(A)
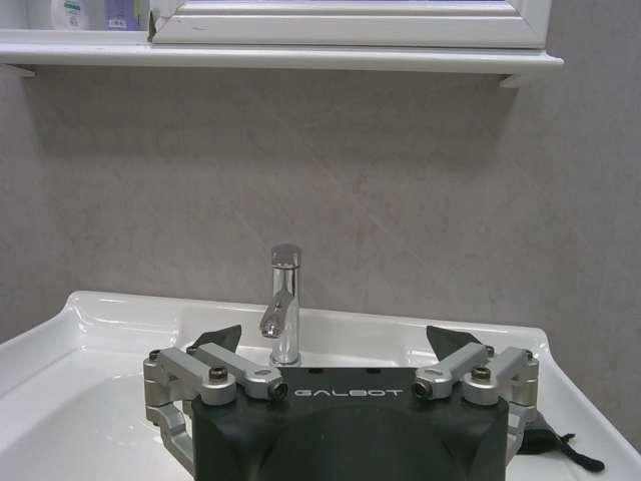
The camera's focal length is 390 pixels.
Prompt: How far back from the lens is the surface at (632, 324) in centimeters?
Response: 57.9

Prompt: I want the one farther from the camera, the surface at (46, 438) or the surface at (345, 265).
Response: surface at (345, 265)

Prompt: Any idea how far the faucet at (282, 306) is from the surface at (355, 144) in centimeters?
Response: 25.5

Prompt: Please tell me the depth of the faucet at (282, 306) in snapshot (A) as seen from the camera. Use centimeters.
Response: 51.5

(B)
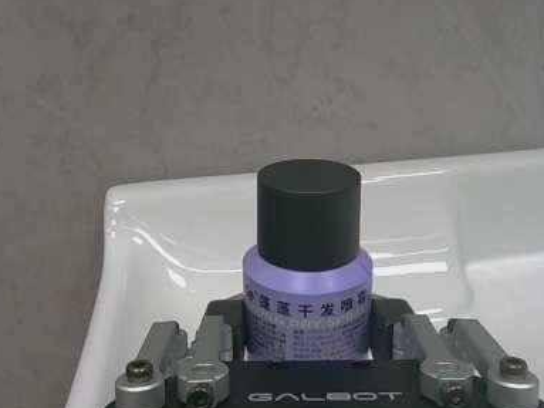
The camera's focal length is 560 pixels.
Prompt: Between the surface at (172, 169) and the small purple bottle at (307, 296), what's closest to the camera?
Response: small purple bottle at (307, 296)

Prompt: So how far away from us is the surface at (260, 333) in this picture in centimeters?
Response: 18.6

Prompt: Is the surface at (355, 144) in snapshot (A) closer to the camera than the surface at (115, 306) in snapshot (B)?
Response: no

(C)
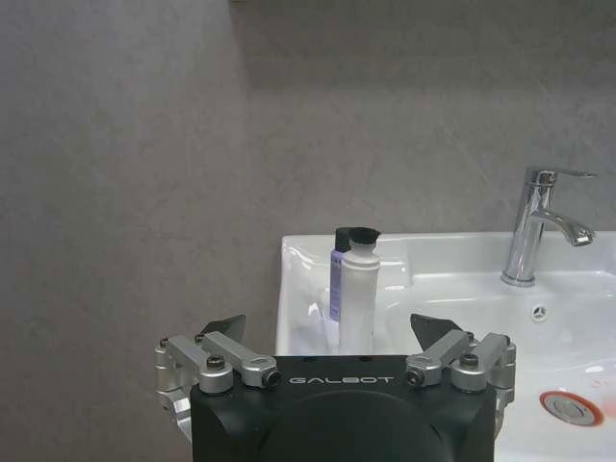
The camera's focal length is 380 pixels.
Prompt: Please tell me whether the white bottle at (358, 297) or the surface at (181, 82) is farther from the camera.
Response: surface at (181, 82)

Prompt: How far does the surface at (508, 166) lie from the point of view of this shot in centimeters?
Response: 62.1

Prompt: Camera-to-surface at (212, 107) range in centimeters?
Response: 57.0

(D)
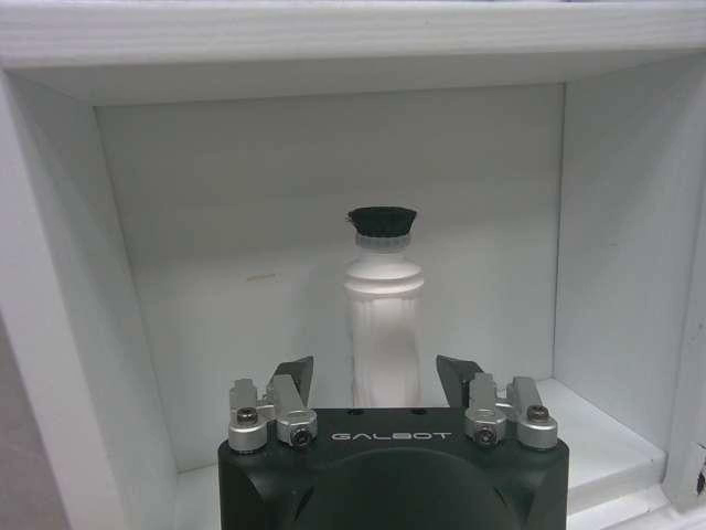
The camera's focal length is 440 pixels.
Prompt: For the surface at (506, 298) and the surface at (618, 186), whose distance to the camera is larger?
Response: surface at (506, 298)

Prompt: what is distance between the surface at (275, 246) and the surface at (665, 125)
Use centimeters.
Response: 20.2

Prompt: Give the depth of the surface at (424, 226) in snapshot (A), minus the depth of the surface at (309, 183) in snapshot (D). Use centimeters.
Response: 35.8

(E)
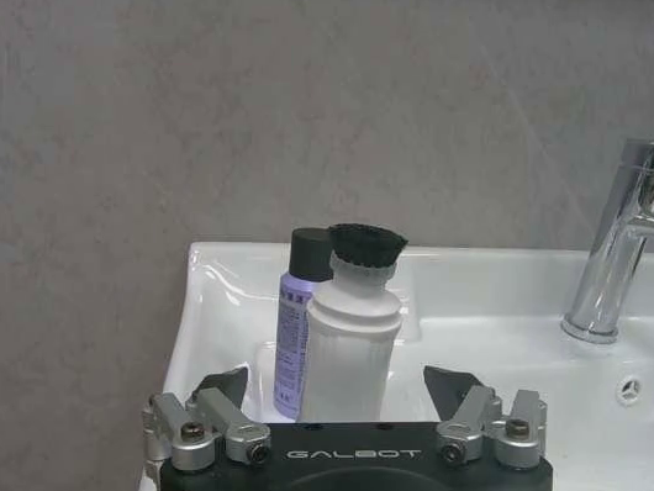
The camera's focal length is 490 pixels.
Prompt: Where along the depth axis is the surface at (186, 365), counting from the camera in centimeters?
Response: 27.3

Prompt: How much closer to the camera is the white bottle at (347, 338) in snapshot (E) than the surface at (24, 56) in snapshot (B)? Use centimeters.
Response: 11.4

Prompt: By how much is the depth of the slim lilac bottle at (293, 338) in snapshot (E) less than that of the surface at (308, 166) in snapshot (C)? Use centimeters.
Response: 31.3

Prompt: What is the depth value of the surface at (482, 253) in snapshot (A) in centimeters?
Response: 58.4

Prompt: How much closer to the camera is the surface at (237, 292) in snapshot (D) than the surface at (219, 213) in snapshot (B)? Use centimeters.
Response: 8.8

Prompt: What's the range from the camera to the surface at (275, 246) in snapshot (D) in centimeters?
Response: 23.0

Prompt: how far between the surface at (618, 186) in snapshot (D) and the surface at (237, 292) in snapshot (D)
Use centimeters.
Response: 21.6

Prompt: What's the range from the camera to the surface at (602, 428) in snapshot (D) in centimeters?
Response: 26.0

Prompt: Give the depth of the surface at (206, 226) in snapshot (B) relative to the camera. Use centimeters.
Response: 31.5

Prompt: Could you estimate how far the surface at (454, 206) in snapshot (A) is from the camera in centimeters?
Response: 57.4

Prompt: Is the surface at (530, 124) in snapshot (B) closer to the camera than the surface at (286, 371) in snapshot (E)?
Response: no

